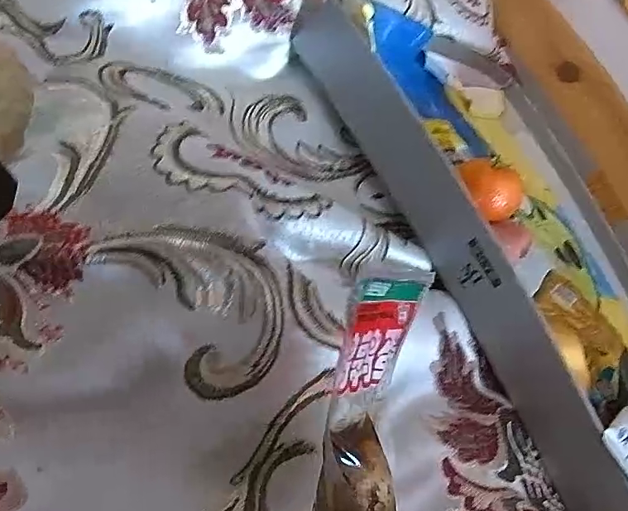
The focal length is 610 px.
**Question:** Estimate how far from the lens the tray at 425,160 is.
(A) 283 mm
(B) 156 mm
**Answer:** (A) 283 mm

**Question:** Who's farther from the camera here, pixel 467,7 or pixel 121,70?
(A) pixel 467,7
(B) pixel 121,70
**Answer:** (A) pixel 467,7

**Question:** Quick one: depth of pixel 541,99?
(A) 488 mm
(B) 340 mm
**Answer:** (A) 488 mm

